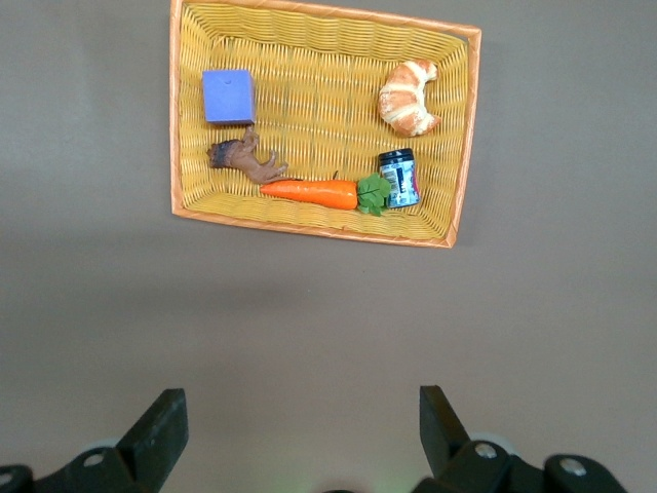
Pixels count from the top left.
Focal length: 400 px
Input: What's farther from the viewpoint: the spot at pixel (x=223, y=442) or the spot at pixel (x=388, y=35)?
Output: The spot at pixel (x=223, y=442).
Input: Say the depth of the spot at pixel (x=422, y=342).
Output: 62.8 centimetres.
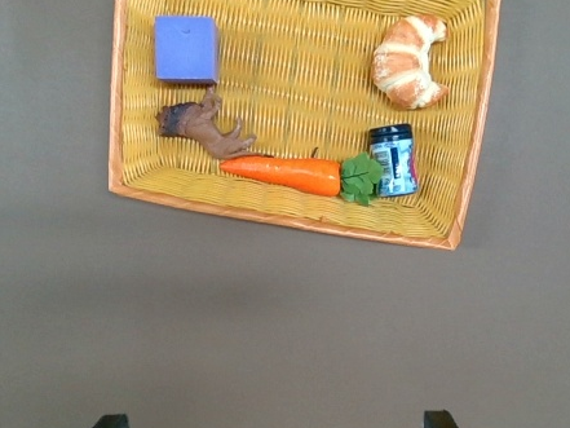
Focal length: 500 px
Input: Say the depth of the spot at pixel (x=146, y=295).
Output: 61.4 centimetres.
